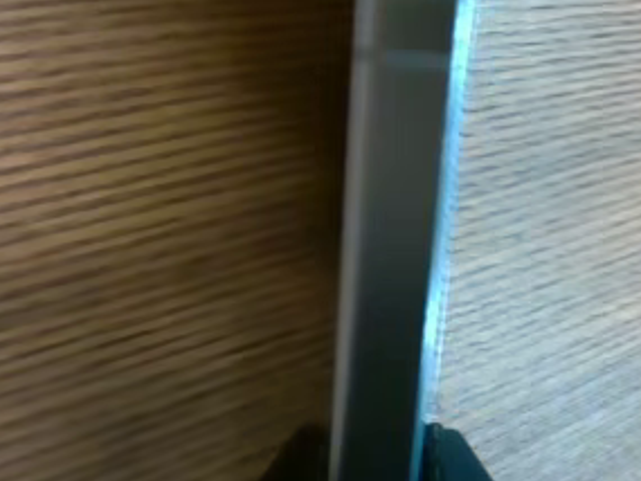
nearer item, the surface at (111,153) vs the surface at (441,118) = surface at (441,118)
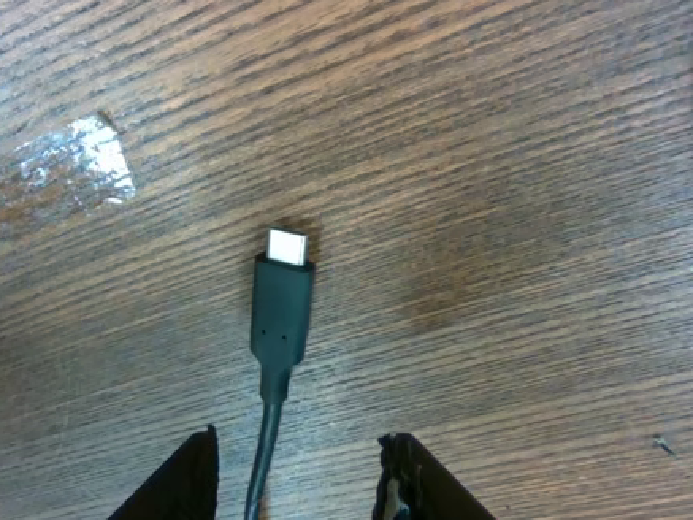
nearer item, the surface at (151,298) vs the surface at (294,27) = surface at (294,27)
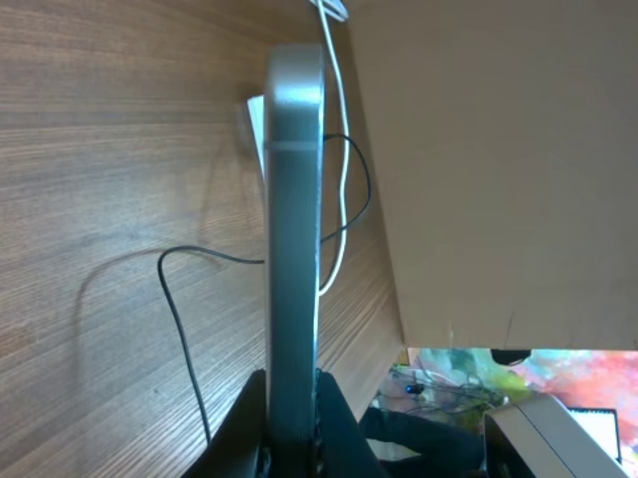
nearer item, the surface at (315,238) vs the surface at (487,110) = surface at (315,238)
